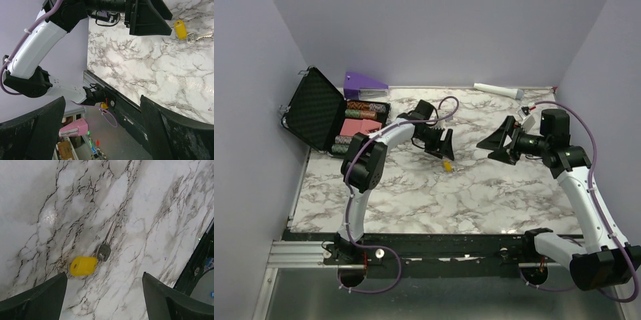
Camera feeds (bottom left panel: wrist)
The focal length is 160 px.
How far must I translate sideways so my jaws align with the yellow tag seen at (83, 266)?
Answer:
Left 2.4 centimetres.
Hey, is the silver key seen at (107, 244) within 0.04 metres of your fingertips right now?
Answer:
No.
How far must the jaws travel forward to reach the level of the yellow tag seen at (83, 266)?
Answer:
2.4 centimetres.
